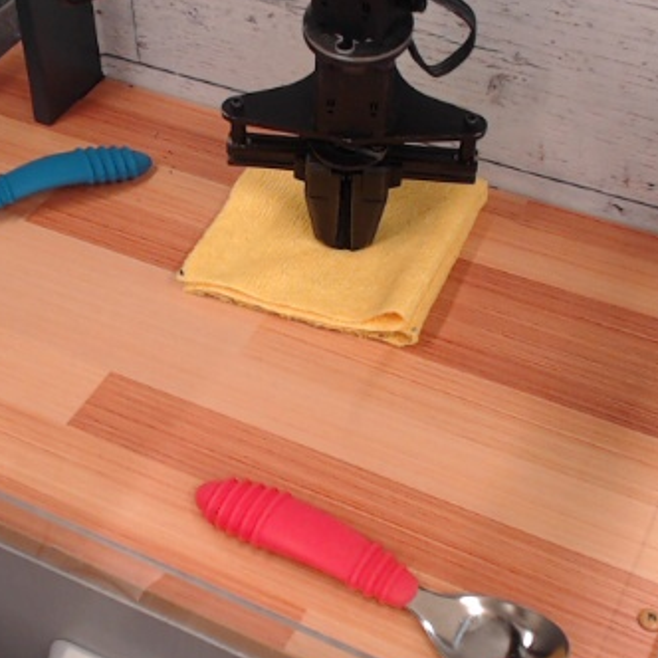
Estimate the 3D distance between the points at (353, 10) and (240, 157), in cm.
9.0
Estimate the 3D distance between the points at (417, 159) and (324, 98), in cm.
5.2
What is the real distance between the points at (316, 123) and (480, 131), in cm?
6.3
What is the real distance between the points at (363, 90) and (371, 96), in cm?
0.4
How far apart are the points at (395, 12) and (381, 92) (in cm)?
3.2
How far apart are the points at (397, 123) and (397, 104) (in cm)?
1.2
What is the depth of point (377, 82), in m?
0.44
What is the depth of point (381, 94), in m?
0.45
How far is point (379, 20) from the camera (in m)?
0.42
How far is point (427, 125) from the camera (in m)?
0.47
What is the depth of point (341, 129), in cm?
46.1
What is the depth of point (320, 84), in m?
0.45
